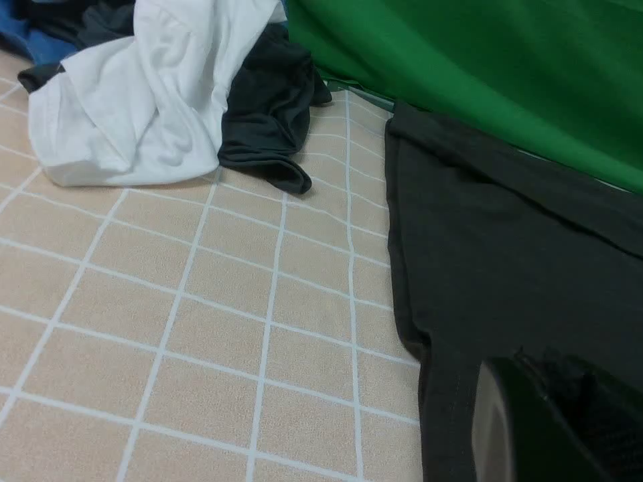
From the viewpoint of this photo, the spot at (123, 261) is 31.0 centimeters away.
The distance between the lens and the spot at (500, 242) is 48.1 centimeters.
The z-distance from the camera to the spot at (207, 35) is 42.8 centimeters.
